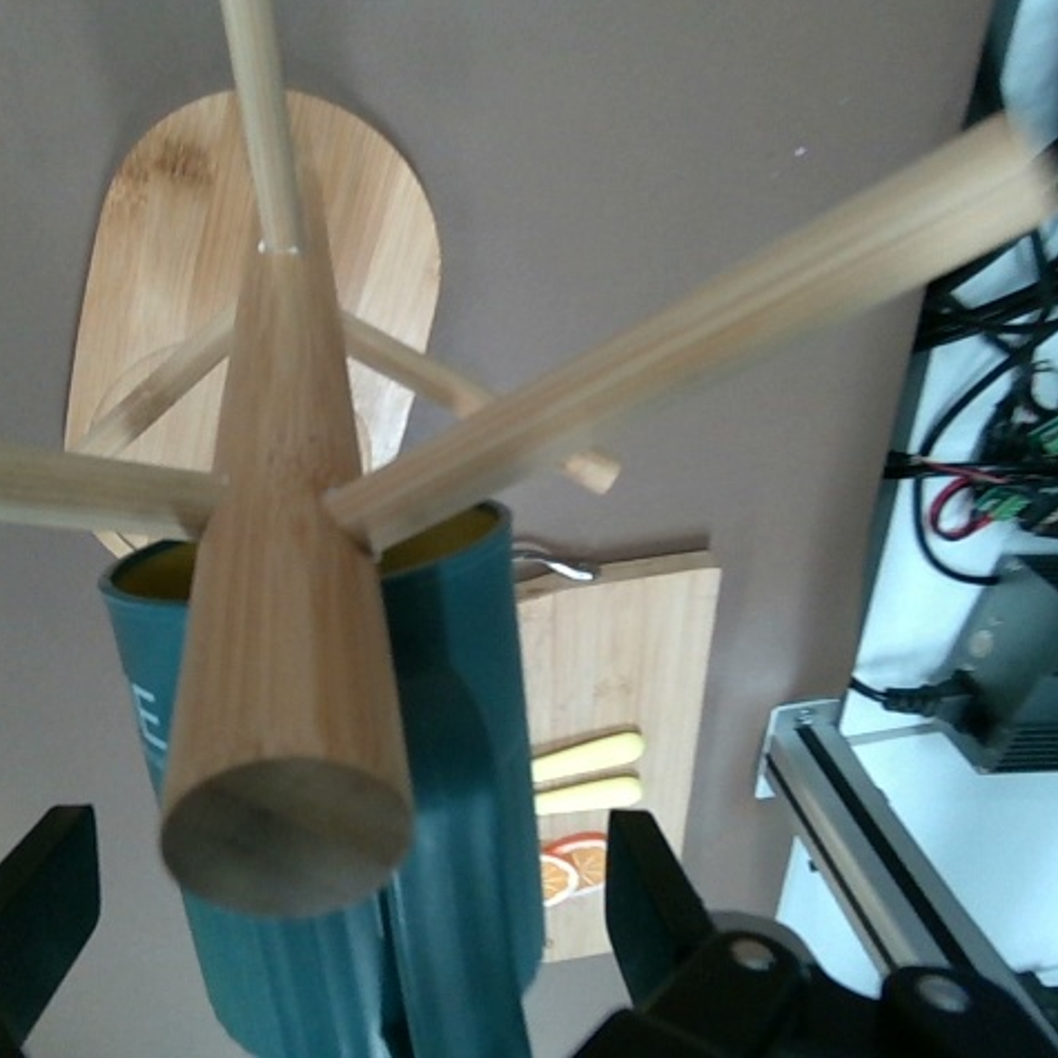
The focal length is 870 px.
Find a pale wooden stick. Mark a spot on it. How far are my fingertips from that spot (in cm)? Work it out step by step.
Where the fingertips would meet: at (351, 859), depth ≈ 16.4 cm
Pale wooden stick: at (981, 190), depth ≈ 6.9 cm
Ahead = object depth - fingertip depth = 6.9 - 16.4 = -9.5 cm
Right of the fingertips ≈ 5.7 cm
Down from the fingertips ≈ -9.0 cm
Total distance = sqrt(ahead^2 + right^2 + down^2) = sqrt((-9.5)^2 + 5.7^2 + (-9.0)^2) = 14.3 cm
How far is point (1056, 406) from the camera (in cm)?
42.2
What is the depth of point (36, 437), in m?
0.365
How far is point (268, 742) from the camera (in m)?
0.076
